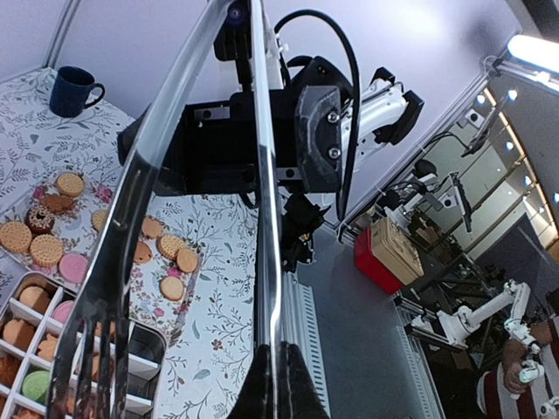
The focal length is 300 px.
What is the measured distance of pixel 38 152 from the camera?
405 mm

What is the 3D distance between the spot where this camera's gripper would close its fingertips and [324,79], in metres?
0.23

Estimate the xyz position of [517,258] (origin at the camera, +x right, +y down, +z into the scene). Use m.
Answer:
(2.765, 0.613, 2.616)

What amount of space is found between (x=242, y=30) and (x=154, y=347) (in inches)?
13.42

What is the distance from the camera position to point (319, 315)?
593 millimetres

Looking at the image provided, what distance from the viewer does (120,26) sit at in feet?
1.93

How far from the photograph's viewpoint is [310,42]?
64.5 centimetres

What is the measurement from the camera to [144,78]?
667mm

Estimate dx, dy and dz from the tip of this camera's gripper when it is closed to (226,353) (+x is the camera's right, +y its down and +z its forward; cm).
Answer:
(-7.4, 16.5, 30.1)

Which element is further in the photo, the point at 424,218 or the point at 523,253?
the point at 424,218

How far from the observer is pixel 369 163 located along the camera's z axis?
0.84 m

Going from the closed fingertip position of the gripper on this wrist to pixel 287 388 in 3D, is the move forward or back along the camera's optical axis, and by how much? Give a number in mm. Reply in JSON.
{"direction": "back", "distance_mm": 28}

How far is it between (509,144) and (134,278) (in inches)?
210.30

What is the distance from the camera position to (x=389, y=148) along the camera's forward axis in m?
0.82

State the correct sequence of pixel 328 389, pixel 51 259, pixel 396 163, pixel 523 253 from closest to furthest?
1. pixel 51 259
2. pixel 328 389
3. pixel 396 163
4. pixel 523 253

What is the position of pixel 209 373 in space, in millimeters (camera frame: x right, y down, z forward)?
(-92, 227, 353)

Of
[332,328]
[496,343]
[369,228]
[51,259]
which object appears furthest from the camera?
[496,343]

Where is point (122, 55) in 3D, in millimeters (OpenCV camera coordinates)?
(-396, -386, 629)

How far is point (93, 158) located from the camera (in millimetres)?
494

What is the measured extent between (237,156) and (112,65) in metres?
0.69

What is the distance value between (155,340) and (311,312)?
13.99 inches

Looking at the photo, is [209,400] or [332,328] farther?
[332,328]

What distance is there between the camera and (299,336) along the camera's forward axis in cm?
50.9

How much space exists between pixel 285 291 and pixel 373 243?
39.9 cm

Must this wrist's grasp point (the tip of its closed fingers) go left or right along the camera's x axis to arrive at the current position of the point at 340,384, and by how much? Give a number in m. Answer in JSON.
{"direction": "right", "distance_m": 0.116}

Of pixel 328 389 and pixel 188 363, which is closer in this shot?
pixel 188 363

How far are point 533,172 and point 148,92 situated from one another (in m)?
5.42
